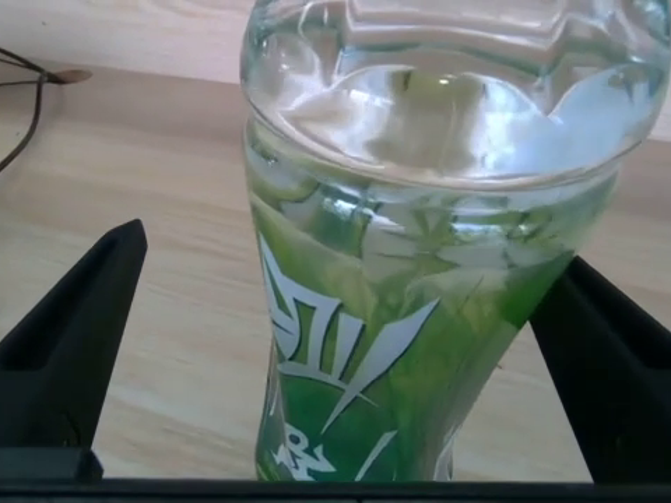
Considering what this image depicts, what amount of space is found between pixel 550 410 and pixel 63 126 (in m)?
0.44

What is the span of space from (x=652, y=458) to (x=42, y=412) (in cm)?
9.5

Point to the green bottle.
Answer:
(435, 280)

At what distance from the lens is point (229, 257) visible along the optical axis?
281 mm

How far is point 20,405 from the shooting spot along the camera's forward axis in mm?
64

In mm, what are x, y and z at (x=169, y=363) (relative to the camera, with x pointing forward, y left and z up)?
(222, 83, -56)

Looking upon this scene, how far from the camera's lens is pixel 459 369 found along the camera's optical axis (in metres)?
0.09

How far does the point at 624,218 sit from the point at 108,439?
13.45 inches

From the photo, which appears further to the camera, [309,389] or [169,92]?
[169,92]

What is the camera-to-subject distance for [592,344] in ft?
0.30

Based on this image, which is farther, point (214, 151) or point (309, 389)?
point (214, 151)

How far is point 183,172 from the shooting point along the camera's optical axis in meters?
0.35

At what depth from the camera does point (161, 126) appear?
41.0 centimetres

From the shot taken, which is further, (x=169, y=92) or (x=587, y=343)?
(x=169, y=92)

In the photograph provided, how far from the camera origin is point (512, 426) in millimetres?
212

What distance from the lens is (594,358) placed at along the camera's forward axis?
8.9 centimetres

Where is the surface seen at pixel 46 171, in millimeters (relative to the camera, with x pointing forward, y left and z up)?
(350, 234, 65)

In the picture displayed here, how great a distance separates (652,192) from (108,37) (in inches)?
21.53
